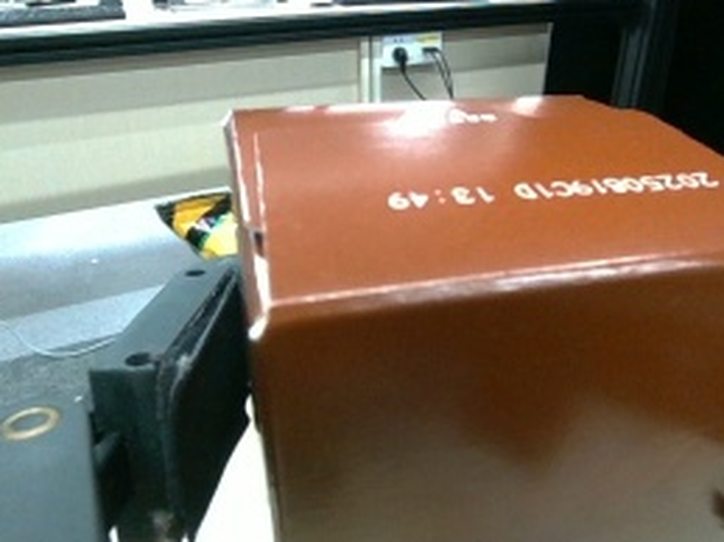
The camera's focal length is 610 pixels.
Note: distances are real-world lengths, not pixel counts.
Quick check: how far is the spot at [362, 96] from the spot at [46, 205]? Answer: 0.83 m
Tell me the distance from the viewpoint to the spot at [362, 96]. Answer: 1.65 m
Which is farther out, the spot at [633, 43] or the spot at [194, 370]? Answer: the spot at [633, 43]
What's the as-the-crow-flies distance from the spot at [633, 43] to the spot at [194, 370]? Answer: 1.46 m
Checking: how far is the spot at [661, 76] from the spot at [297, 196]? Answer: 1.47 m
Tell me by how much the spot at [46, 205] is farther from the camera than the spot at [314, 138]. Answer: 1.39 m
closest to cam between the spot at [297, 196] and the spot at [661, 76]? Answer: the spot at [297, 196]
